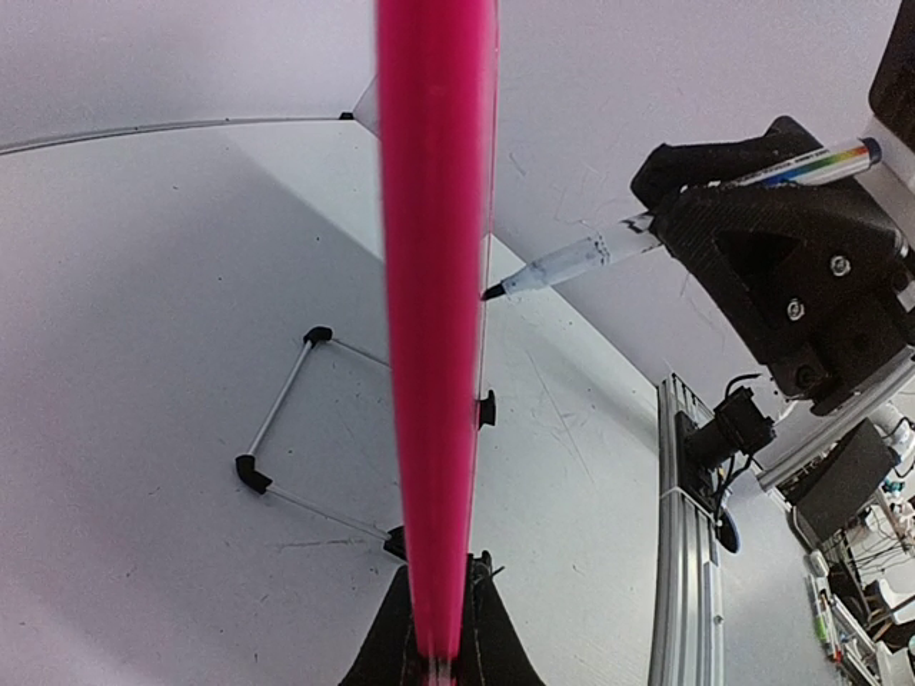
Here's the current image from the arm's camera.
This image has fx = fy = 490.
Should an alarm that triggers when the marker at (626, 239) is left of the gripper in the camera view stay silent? Yes.
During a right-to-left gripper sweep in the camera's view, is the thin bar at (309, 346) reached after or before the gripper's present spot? After.
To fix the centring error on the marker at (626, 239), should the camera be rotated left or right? Right.
